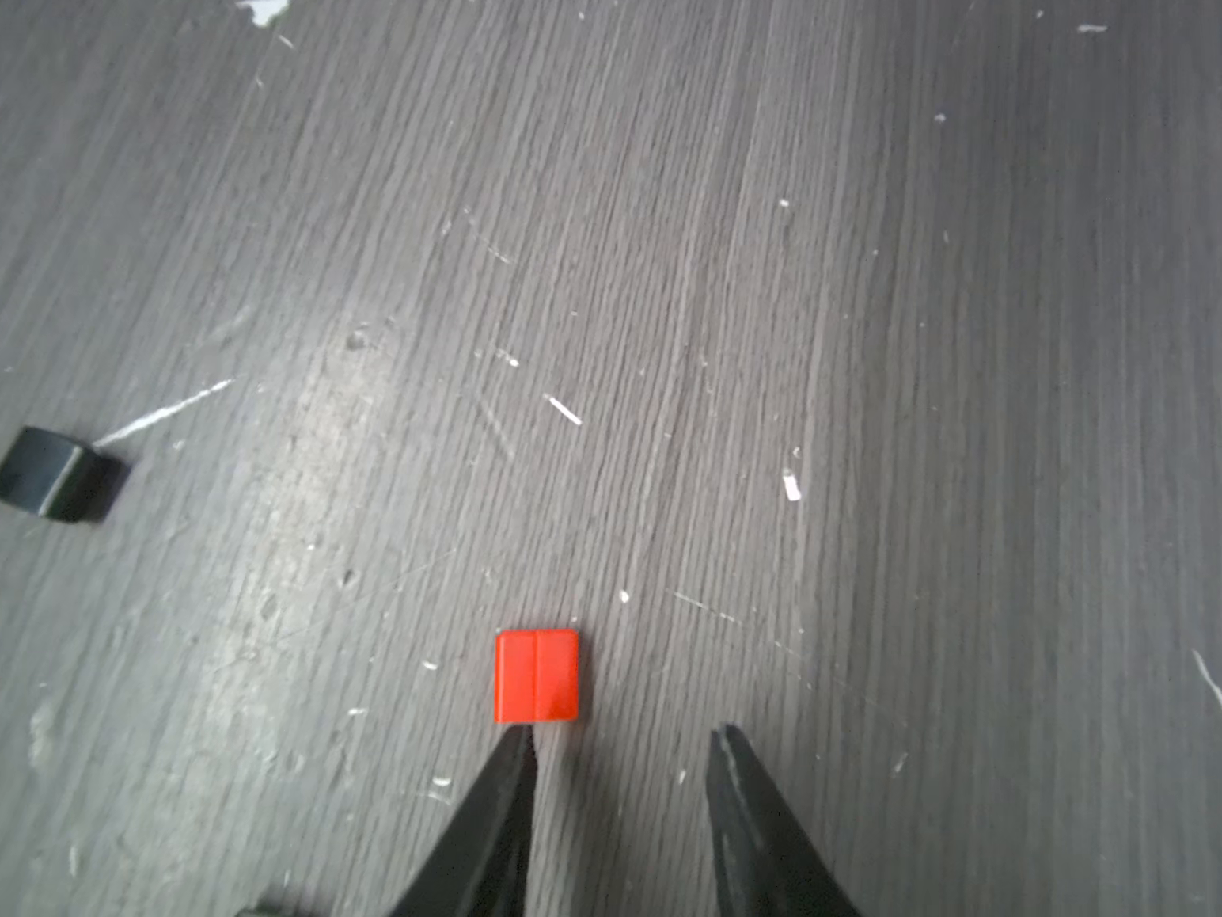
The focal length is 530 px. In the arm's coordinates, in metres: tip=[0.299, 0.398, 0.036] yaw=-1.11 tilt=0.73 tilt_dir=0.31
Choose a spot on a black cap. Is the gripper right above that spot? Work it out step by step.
Black cap: at (53, 485)
Going straight down, the gripper lands at: (623, 725)
Gap right in the image ≈ -0.116 m
Gap up in the image ≈ 0.044 m
Image right, in the arm's axes = (cos(yaw), sin(yaw)) = (cos(-1.11), sin(-1.11)) = (0.445, -0.896)
Image up, in the arm's axes = (-sin(yaw), cos(yaw)) = (0.896, 0.445)
Move = gap right × image right + gap up × image up = -0.116 × (0.445, -0.896) + 0.044 × (0.896, 0.445) = (-0.012, 0.124) m
Target = tip + move = (0.299, 0.398) + (-0.012, 0.124) = (0.287, 0.522) m
Length of the move = √((-0.012)² + 0.124²) = 0.125 m
Lined up (within 0.02 m)? 0.125 ≥ 0.02, so no
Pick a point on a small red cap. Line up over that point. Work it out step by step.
Small red cap: at (536, 676)
Going straight down, the gripper lands at: (623, 725)
Gap right in the image ≈ -0.018 m
Gap up in the image ≈ 0.010 m
Image right, in the arm's axes = (cos(yaw), sin(yaw)) = (cos(-1.11), sin(-1.11)) = (0.445, -0.896)
Image up, in the arm's axes = (-sin(yaw), cos(yaw)) = (0.896, 0.445)
Move = gap right × image right + gap up × image up = -0.018 × (0.445, -0.896) + 0.010 × (0.896, 0.445) = (0.001, 0.021) m
Target = tip + move = (0.299, 0.398) + (0.001, 0.021) = (0.300, 0.419) m
Length of the move = √(0.001² + 0.021²) = 0.021 m
Already lined up (within 0.02 m)? 0.021 ≥ 0.02, so no
